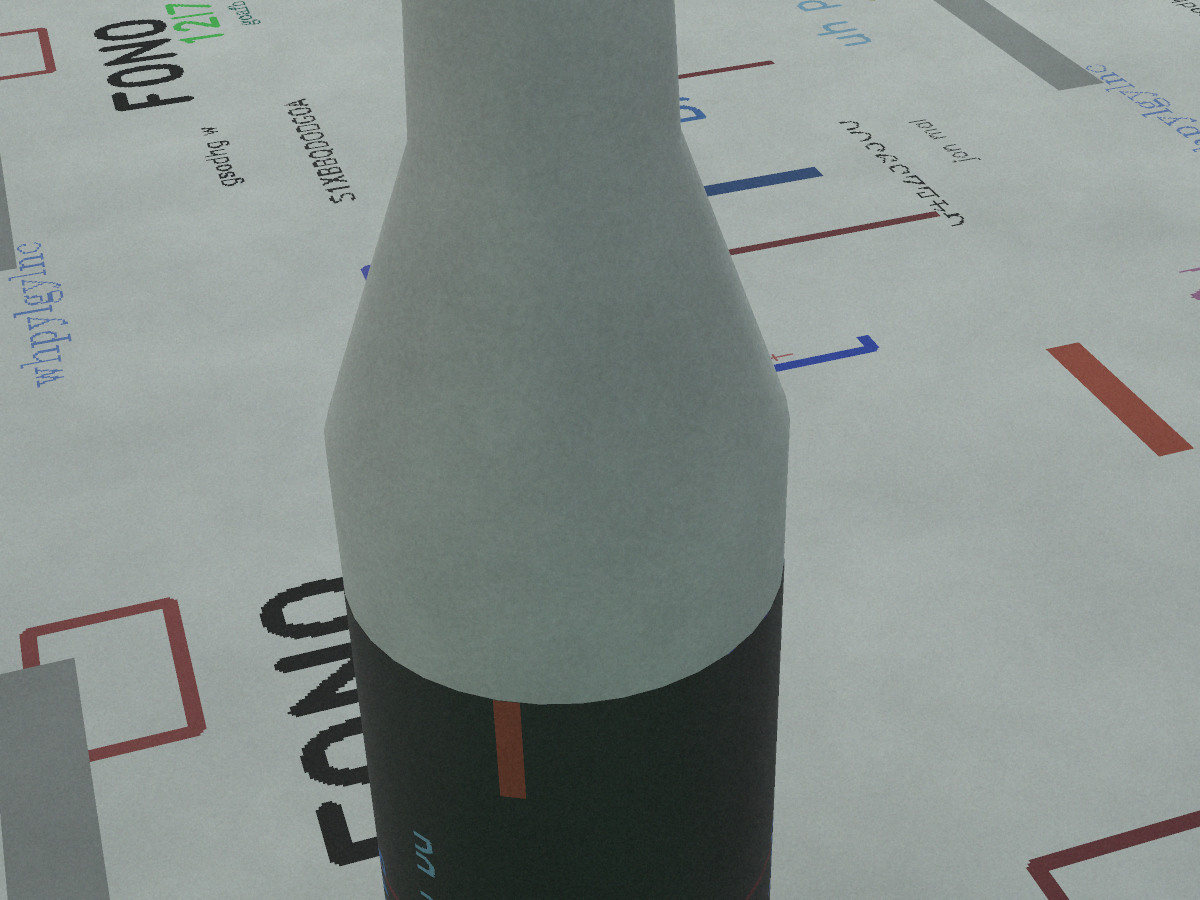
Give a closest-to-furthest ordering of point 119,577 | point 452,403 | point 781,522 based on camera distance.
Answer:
point 452,403 → point 781,522 → point 119,577

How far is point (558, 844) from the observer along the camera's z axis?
0.771ft

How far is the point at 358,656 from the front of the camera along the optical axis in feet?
0.786

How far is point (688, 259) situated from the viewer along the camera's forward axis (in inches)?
8.15

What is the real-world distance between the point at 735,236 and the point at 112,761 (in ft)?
0.886

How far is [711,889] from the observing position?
250 millimetres

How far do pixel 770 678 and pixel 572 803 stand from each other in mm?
33

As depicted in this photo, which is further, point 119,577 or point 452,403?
point 119,577

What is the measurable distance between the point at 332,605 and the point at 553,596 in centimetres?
21.6

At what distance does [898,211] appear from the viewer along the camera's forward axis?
0.575 m

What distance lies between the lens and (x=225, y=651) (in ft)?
1.332

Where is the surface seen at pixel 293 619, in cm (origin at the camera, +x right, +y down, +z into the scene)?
(-7.1, 3.9, 41.5)

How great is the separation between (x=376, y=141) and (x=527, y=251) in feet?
1.452

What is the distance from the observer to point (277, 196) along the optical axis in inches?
23.39

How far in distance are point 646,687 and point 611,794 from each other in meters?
0.018

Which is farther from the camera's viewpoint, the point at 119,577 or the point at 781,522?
the point at 119,577

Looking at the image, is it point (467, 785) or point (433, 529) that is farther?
point (467, 785)

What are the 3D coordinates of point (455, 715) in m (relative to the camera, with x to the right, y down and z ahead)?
(-0.018, 0.033, 0.226)

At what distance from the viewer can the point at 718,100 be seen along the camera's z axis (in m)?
0.649

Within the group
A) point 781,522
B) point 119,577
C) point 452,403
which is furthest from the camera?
point 119,577

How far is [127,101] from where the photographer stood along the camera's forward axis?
661 millimetres

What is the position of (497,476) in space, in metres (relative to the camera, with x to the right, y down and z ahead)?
(-0.012, 0.003, 0.206)

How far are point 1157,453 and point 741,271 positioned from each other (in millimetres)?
142
